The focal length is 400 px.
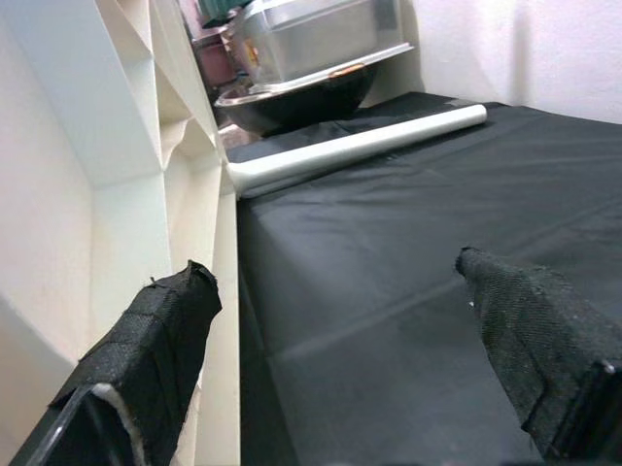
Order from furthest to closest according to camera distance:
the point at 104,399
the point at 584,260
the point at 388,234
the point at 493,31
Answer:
the point at 493,31, the point at 388,234, the point at 584,260, the point at 104,399

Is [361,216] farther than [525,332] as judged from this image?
Yes

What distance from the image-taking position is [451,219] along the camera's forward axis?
43.3cm

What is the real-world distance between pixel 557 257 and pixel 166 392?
361mm

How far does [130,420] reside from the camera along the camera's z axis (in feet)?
0.21

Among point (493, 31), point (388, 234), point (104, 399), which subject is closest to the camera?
point (104, 399)

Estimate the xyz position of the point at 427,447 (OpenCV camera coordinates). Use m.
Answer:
(0.066, 0.122, 0.221)

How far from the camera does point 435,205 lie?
0.47 metres

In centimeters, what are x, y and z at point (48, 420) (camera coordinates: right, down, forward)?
(-3.8, 2.7, 5.6)

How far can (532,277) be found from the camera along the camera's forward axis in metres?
0.08

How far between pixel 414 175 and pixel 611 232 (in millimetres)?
254

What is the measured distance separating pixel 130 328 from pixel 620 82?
688 mm

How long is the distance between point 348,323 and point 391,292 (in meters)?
0.05

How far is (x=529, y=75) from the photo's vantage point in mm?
680

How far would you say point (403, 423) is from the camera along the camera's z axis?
23.6 centimetres

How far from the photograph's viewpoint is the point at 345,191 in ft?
1.84

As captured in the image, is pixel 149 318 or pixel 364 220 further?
pixel 364 220

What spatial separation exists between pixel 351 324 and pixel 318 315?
3.4 cm

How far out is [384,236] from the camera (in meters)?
0.44

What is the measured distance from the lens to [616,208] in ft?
1.26

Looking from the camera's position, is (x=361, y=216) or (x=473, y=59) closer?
(x=361, y=216)

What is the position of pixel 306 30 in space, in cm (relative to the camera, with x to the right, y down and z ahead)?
(-0.9, -39.7, 77.4)

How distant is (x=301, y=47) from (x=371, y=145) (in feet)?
0.98
